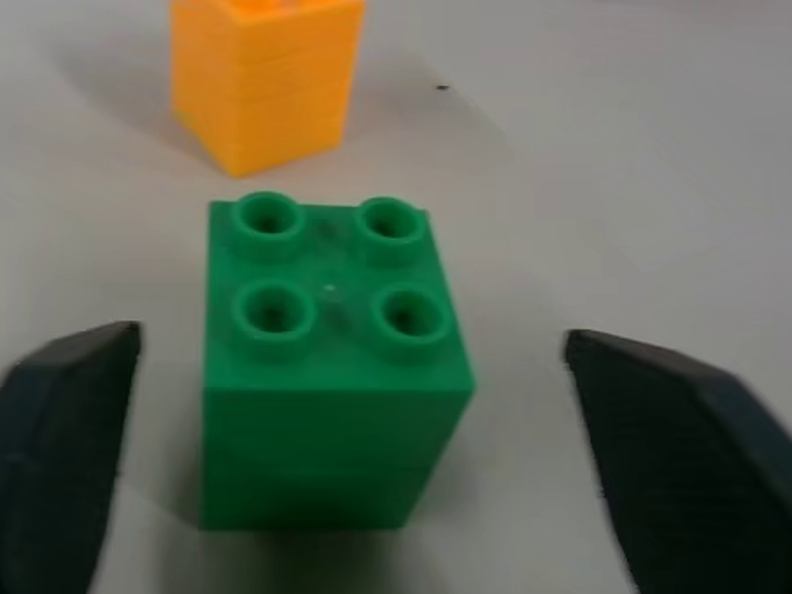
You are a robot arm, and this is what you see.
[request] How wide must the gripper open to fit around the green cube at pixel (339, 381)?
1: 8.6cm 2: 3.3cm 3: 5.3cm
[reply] 2
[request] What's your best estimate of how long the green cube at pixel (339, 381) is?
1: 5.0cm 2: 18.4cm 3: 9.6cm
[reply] 1
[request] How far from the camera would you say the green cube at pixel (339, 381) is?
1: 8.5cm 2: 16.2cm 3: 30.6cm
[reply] 1
